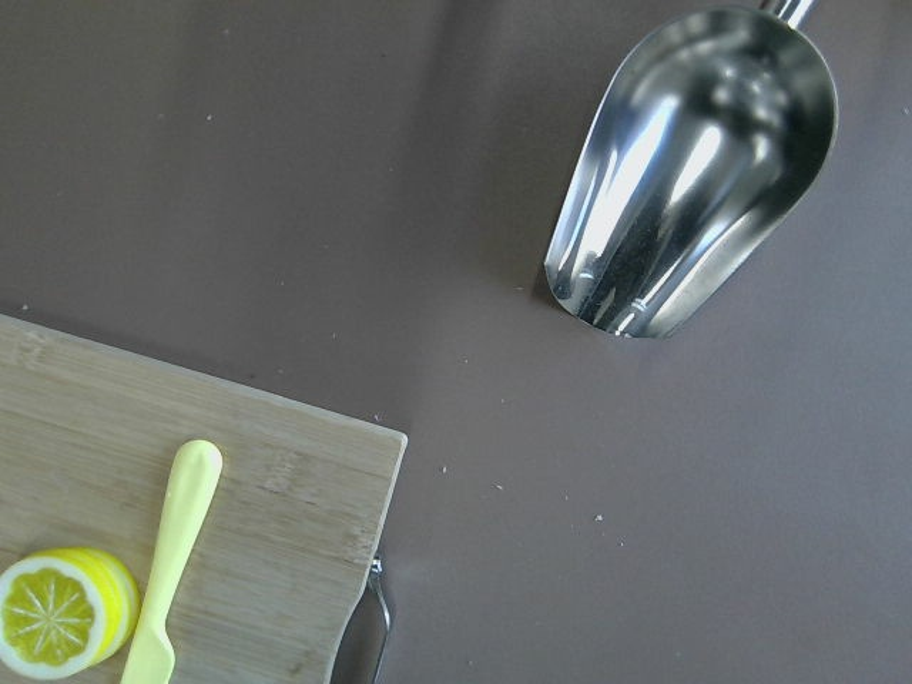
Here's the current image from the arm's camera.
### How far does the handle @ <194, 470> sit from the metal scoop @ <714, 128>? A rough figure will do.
29 cm.

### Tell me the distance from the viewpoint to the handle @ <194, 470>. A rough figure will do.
31 cm.

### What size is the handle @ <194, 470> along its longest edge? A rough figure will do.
9 cm.

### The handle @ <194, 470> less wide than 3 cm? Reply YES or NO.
YES.

